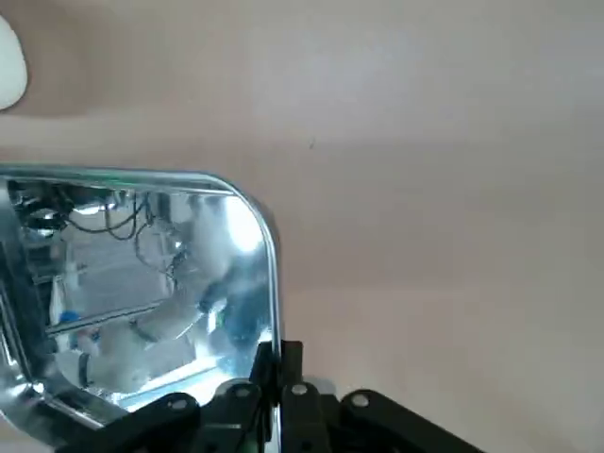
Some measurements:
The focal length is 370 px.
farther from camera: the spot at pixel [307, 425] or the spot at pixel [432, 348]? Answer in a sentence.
Of the spot at pixel [307, 425] and the spot at pixel [432, 348], the one farther from the camera is the spot at pixel [432, 348].

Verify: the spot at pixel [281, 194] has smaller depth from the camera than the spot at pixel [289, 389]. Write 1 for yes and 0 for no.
0

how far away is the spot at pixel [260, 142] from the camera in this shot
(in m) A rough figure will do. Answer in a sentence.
The spot at pixel [260, 142] sits 0.52 meters from the camera.

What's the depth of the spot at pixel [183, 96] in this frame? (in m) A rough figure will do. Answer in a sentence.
The camera is separated from the spot at pixel [183, 96] by 0.49 meters.

